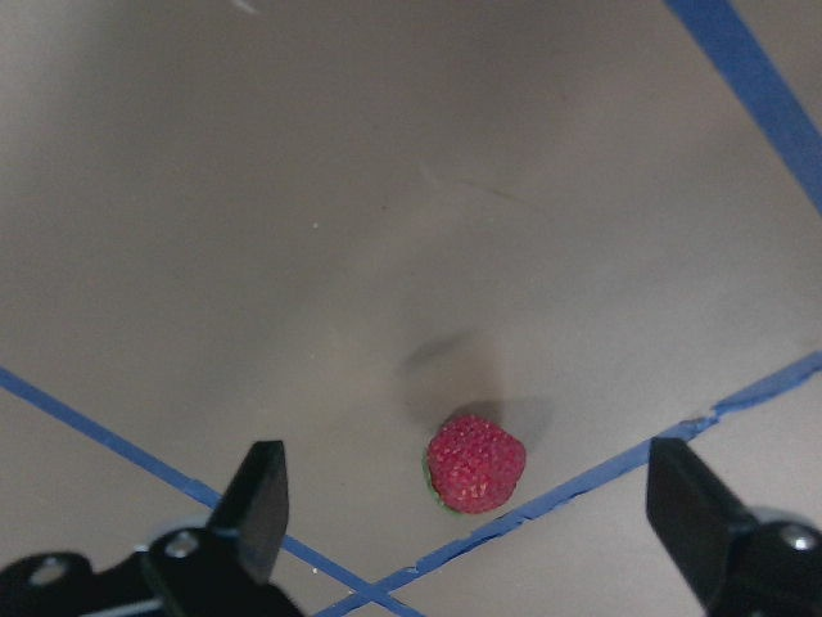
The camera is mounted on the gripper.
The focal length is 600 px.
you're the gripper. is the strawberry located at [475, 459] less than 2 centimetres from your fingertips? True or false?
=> false
